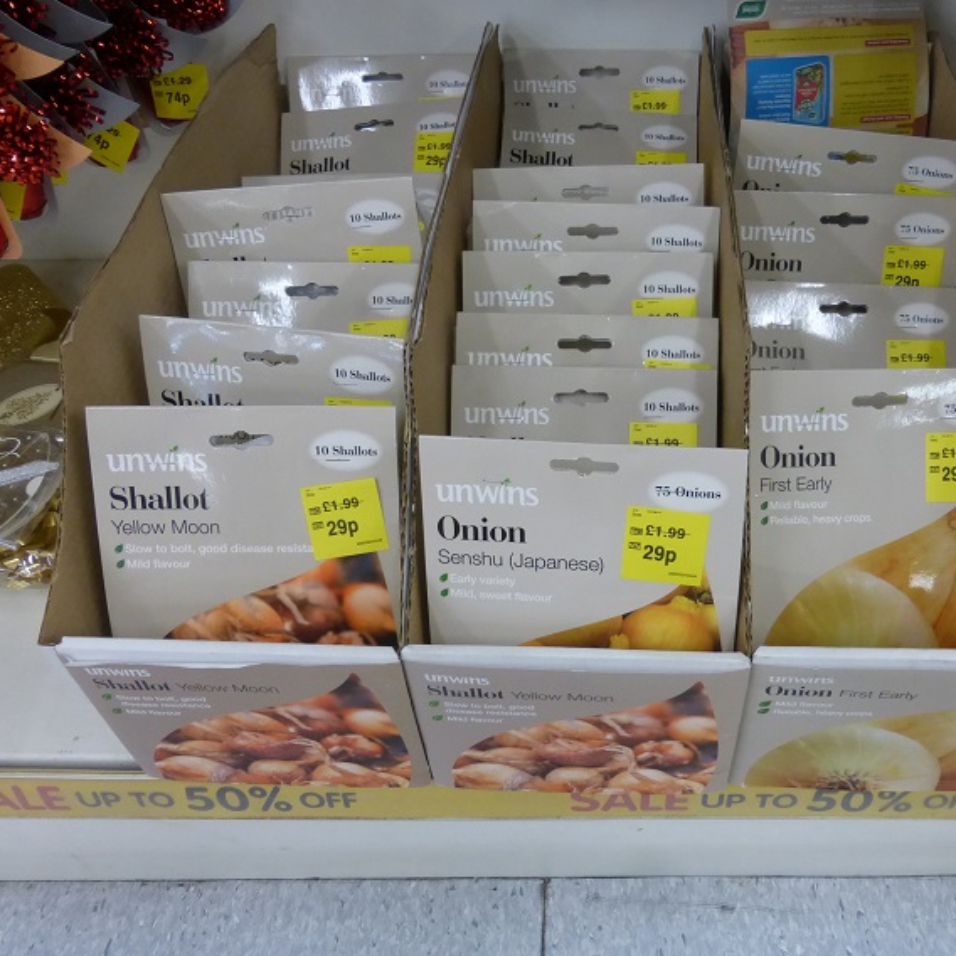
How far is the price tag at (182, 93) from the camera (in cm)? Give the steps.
Opposite edges: (149, 87), (209, 87)
Actual size ≈ 4.1 cm
Size in pixels = 209 - 149 = 60 px
Focal length ≈ 970 px
Depth = focal length × actual size / size in pixels = 970 × 4.1 / 60 = 66.3 cm
